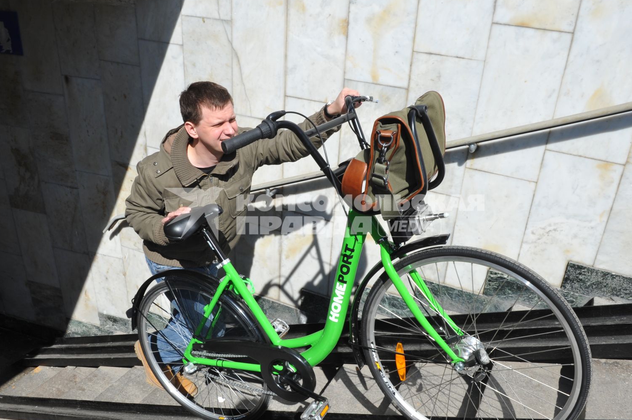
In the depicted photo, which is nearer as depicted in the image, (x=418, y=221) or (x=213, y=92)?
(x=418, y=221)

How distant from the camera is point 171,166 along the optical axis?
235 cm

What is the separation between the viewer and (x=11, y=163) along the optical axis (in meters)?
4.16

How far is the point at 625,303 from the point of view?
8.14 ft

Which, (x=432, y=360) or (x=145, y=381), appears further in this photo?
(x=145, y=381)

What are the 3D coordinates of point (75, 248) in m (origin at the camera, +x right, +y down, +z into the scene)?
(-1.99, 0.32, 4.27)

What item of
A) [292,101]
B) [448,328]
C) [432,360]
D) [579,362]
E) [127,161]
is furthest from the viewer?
[127,161]

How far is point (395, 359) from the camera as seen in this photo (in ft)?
6.89

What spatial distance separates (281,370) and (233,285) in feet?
1.36

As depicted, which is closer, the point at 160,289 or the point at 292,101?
the point at 160,289

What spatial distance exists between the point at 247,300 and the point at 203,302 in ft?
0.97

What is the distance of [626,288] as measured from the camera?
2527mm

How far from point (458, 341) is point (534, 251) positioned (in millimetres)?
1035

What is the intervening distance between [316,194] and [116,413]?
1611 mm

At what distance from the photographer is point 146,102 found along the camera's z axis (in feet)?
11.0

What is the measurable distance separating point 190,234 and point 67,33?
222 centimetres

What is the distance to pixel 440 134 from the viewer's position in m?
1.78

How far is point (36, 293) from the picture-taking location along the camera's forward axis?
4752 mm

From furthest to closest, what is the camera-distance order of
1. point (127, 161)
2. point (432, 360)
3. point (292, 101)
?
point (127, 161) → point (292, 101) → point (432, 360)

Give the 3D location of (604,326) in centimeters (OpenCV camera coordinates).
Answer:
(134, 54, 235)

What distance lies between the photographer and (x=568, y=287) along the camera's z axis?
267 centimetres

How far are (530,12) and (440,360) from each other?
1.66m

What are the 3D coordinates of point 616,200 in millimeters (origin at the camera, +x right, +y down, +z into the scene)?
(1430, -43, 2418)
